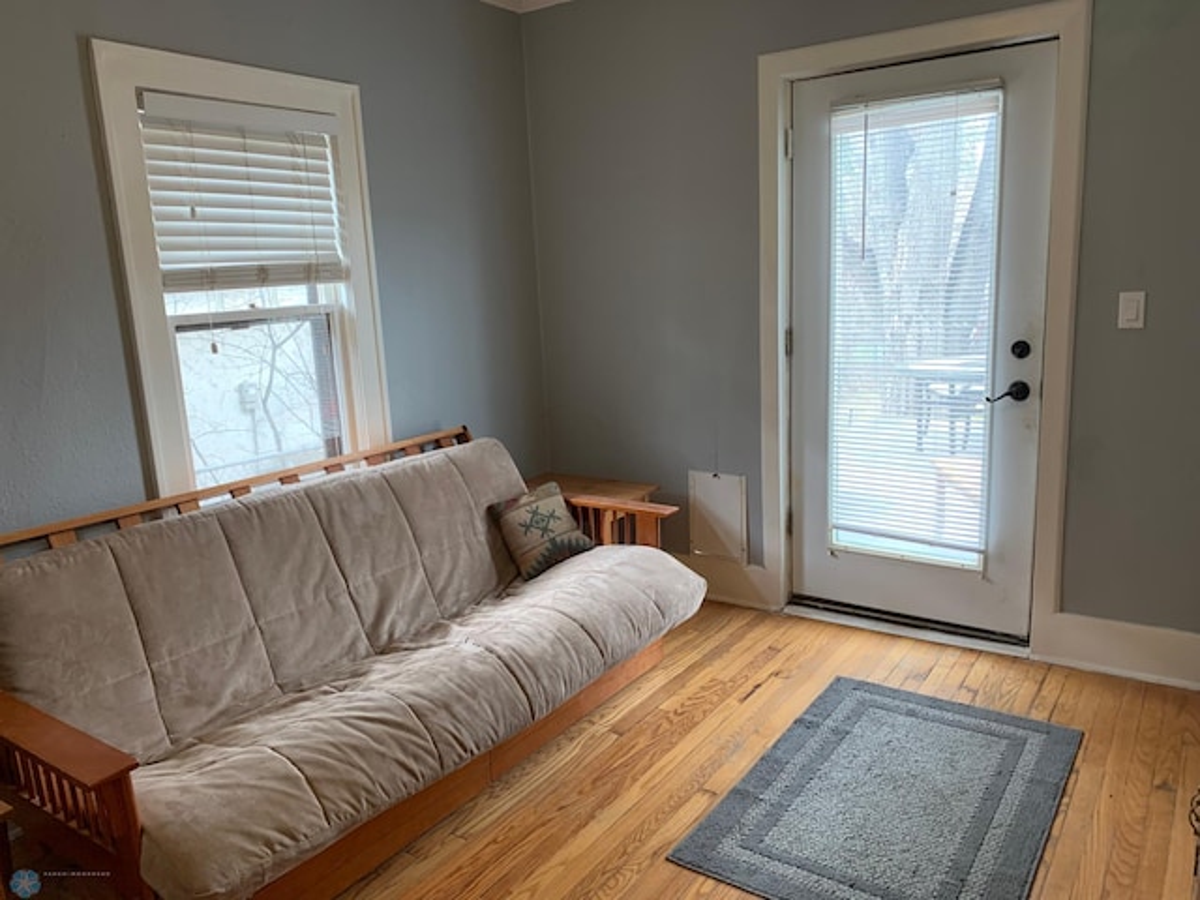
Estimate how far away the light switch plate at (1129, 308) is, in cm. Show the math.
Edges: (1130, 290), (1130, 329)
True size ~ 11.6 cm
Size in pixels = 329 - 290 = 39 px
Focal length ~ 920 px
Depth = focal length * true size / size in pixels = 920 * 11.6 / 39 = 273.6 cm
